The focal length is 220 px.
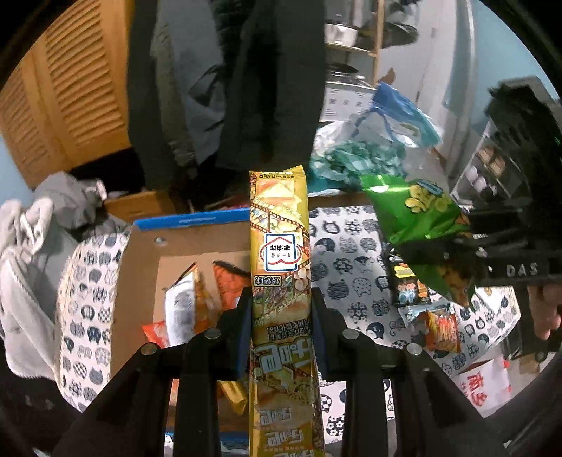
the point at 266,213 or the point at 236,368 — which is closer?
the point at 236,368

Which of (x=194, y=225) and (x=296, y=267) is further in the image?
(x=194, y=225)

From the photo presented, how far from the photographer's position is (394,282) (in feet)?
1.150

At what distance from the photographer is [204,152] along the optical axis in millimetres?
532

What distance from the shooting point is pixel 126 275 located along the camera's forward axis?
0.252m

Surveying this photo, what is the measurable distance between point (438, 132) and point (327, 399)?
625 mm

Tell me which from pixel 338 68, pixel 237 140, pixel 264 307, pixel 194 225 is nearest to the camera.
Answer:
pixel 264 307

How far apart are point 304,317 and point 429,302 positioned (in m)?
0.359

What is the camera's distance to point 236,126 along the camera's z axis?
1.687 ft

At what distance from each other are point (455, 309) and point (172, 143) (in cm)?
78.5

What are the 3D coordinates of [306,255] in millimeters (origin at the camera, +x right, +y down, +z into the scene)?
(14, 9, 113)

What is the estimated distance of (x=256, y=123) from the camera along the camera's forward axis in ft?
1.777

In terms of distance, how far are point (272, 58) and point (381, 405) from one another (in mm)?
538

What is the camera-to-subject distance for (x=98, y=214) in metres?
0.636

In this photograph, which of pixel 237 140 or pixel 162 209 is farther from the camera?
pixel 162 209

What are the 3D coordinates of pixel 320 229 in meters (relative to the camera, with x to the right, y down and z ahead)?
(0.079, -0.015, 0.413)

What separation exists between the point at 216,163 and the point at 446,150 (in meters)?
1.769

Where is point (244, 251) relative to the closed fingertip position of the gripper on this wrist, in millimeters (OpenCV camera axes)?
(-64, -9, 264)

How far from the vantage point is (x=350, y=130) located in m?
0.615

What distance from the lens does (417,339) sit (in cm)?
29.9

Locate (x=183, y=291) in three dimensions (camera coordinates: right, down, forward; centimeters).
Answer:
(-12.7, 7.3, 26.1)

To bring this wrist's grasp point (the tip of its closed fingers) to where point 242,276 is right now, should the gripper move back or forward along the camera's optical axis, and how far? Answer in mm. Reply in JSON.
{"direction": "forward", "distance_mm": 161}

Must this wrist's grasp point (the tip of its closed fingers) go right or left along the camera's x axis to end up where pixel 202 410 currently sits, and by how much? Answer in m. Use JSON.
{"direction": "left", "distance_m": 0.020}

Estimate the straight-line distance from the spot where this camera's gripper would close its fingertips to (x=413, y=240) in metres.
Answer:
0.108

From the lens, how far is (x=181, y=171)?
0.553m

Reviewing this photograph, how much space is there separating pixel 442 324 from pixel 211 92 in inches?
27.96

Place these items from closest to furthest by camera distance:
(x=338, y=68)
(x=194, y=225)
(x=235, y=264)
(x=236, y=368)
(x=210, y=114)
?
(x=236, y=368)
(x=194, y=225)
(x=235, y=264)
(x=210, y=114)
(x=338, y=68)
